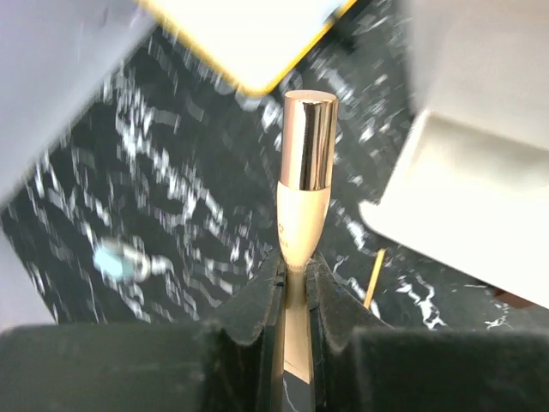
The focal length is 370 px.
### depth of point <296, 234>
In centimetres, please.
The camera is 12 cm from point <296, 234>.

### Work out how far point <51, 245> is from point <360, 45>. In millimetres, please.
Somewhere around 465 mm.

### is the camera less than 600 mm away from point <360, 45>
Yes.

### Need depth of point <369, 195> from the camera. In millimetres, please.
363 mm, roughly.

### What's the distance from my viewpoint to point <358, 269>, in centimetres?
36 cm from the camera.

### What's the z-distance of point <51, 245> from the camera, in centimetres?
The depth is 52 cm.

